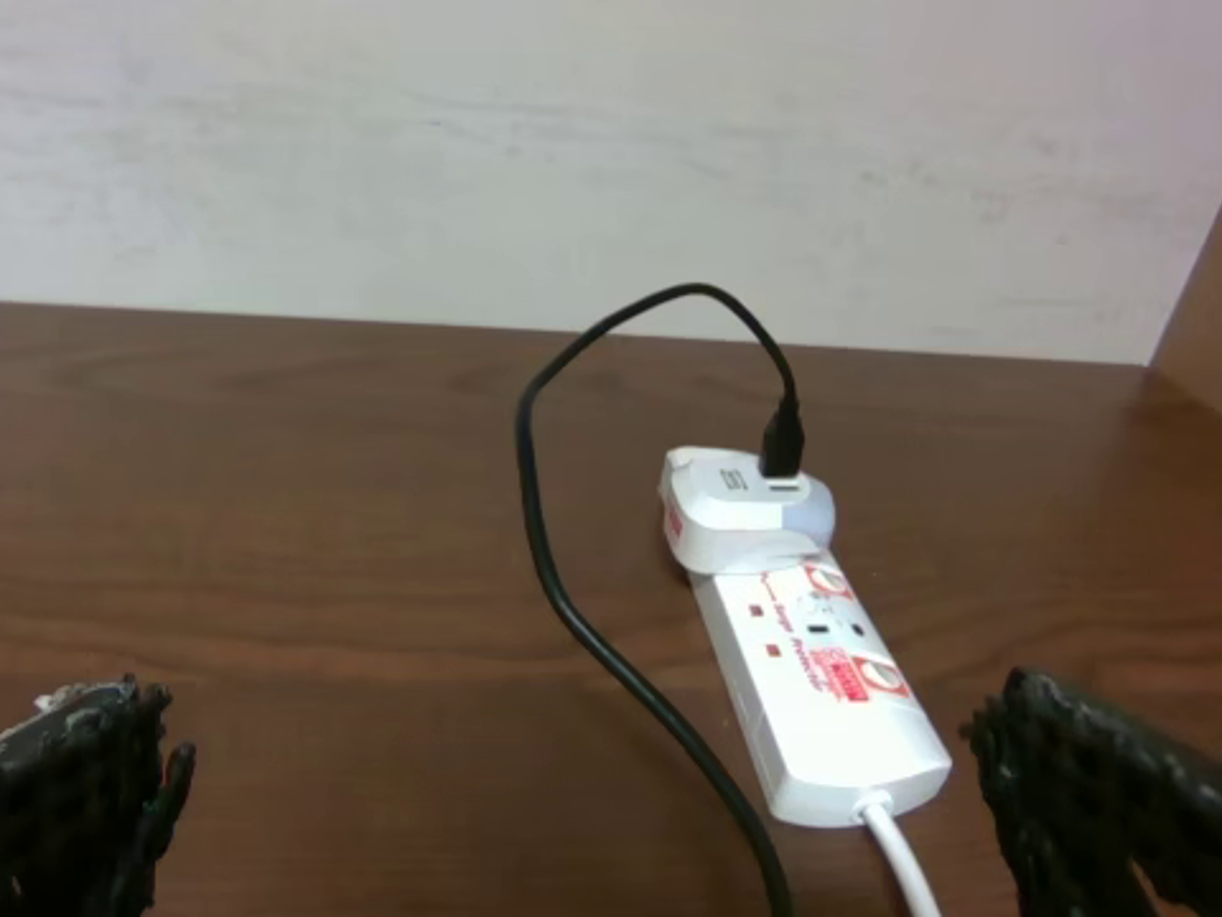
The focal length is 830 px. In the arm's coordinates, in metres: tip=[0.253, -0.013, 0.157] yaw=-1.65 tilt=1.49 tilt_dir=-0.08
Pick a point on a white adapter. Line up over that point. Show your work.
White adapter: pixel (729, 500)
Where the gripper would land: below the image
Offset right in the image ~ 0.078 m
Offset up in the image ~ 0.226 m
Image right, in the arm's axes = (cos(yaw), sin(yaw)) = (cos(-1.65), sin(-1.65)) = (-0.079, -0.997)
Image up, in the arm's axes = (-sin(yaw), cos(yaw)) = (0.997, -0.079)
Move = offset right * image right + offset up * image up = 0.078 * (-0.079, -0.997) + 0.226 * (0.997, -0.079) = (0.219, -0.096) m
Goal = tip + move = (0.253, -0.013) + (0.219, -0.096) = (0.472, -0.109) m
Length of the move = sqrt(0.219**2 + (-0.096)**2) = 0.239 m
Already lined up (within 0.02 m)? 0.239 >= 0.02, so no
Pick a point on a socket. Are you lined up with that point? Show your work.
Socket: pixel (818, 668)
Where the gripper would land: below the image
Offset right in the image ~ 0.107 m
Offset up in the image ~ 0.162 m
Image right, in the arm's axes = (cos(yaw), sin(yaw)) = (cos(-1.65), sin(-1.65)) = (-0.079, -0.997)
Image up, in the arm's axes = (-sin(yaw), cos(yaw)) = (0.997, -0.079)
Move = offset right * image right + offset up * image up = 0.107 * (-0.079, -0.997) + 0.162 * (0.997, -0.079) = (0.153, -0.119) m
Goal = tip + move = (0.253, -0.013) + (0.153, -0.119) = (0.406, -0.132) m
Length of the move = sqrt(0.153**2 + (-0.119)**2) = 0.194 m
Lined up (within 0.02 m)? 0.194 >= 0.02, so no
